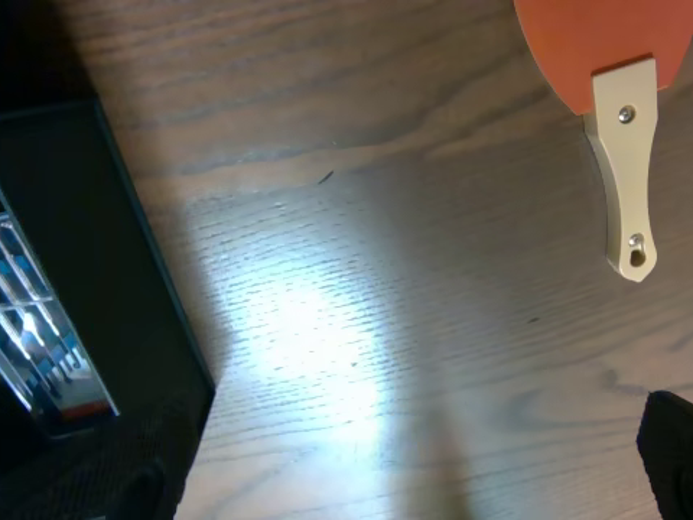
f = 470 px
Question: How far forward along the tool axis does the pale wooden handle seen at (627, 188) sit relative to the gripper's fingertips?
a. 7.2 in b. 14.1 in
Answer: a. 7.2 in

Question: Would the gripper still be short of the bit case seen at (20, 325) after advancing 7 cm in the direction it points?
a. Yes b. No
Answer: a. Yes

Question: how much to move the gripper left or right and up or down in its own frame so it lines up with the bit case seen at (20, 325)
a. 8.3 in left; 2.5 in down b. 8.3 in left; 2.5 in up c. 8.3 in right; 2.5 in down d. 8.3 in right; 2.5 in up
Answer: a. 8.3 in left; 2.5 in down

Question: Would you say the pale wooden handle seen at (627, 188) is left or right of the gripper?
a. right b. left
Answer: a. right

